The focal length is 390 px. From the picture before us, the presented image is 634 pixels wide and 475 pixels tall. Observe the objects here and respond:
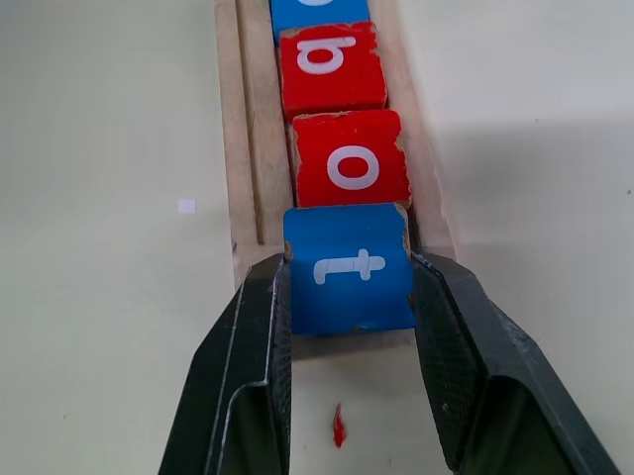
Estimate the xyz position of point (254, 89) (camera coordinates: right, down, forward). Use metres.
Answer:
(-0.018, -0.047, 0.125)

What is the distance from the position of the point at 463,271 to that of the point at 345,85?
67mm

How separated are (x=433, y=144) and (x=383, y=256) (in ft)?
0.180

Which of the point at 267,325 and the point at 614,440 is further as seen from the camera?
the point at 614,440

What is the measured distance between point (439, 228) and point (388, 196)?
0.81 inches

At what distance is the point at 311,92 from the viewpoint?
0.116 m

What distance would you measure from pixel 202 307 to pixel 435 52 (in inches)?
4.69

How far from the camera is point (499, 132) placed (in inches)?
5.08

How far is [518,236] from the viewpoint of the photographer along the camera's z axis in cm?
11.7

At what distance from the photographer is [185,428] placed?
5.3cm

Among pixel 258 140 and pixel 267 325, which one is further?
pixel 258 140

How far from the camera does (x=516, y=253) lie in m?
0.116

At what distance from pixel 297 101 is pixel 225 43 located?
4.0 cm

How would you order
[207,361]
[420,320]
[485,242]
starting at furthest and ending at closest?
[485,242] → [420,320] → [207,361]

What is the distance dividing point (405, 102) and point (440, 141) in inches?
0.68

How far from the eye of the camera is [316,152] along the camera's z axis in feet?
0.358

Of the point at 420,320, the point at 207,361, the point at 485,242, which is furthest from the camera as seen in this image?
the point at 485,242

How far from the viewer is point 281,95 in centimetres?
12.1

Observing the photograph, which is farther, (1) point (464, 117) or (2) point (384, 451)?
(1) point (464, 117)

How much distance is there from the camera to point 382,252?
0.309 feet

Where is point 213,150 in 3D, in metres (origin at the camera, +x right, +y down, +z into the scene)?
(-0.033, -0.029, 0.133)

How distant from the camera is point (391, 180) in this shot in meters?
0.106

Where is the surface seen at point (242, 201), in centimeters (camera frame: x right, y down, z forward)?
(-2.0, -1.1, 11.6)
